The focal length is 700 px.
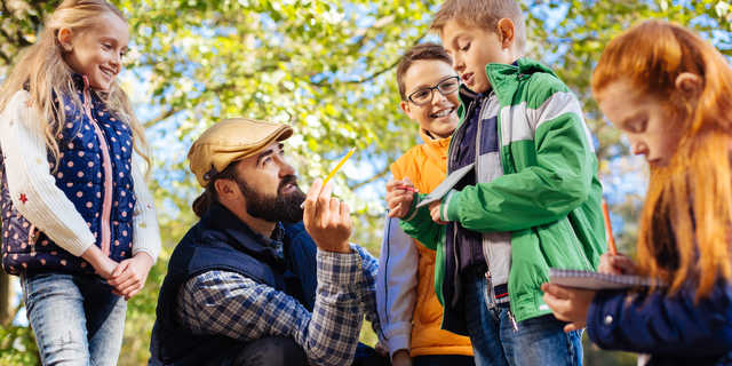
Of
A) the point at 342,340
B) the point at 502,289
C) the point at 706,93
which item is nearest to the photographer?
the point at 706,93

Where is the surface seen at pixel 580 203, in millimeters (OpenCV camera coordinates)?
(653, 61, 2129)

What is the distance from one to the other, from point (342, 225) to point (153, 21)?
5.50m

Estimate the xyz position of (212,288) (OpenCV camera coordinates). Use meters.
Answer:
(-0.62, 0.43, 2.83)

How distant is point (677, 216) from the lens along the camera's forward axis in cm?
153

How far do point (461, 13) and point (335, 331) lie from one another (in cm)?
129

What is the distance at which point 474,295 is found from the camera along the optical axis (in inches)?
92.8

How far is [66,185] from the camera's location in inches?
114

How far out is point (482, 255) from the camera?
2291 mm

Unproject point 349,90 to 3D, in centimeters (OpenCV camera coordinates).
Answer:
(-23, -127, 966)

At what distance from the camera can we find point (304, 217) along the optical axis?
2539mm

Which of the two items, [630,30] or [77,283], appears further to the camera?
[77,283]

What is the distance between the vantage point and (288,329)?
283 cm

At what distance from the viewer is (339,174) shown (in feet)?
22.5

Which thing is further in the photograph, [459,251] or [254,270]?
[254,270]

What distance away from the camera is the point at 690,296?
1464 mm

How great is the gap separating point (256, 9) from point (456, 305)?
5.13m

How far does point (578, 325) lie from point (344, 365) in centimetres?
125

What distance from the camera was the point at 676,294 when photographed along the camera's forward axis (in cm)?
149

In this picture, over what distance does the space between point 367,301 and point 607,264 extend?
1.42 meters

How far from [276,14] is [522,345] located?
5.28m

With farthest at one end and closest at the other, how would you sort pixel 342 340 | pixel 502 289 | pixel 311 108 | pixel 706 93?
pixel 311 108
pixel 342 340
pixel 502 289
pixel 706 93

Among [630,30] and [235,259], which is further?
[235,259]
